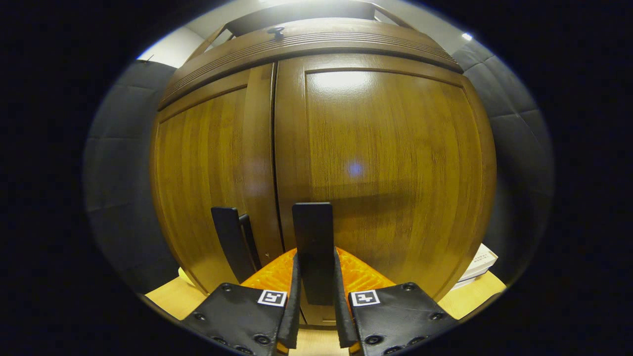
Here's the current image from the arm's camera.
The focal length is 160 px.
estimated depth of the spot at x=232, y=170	151 millimeters
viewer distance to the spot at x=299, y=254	111 millimeters
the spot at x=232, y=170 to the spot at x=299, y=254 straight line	116 millimeters
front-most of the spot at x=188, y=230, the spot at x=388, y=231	the spot at x=388, y=231
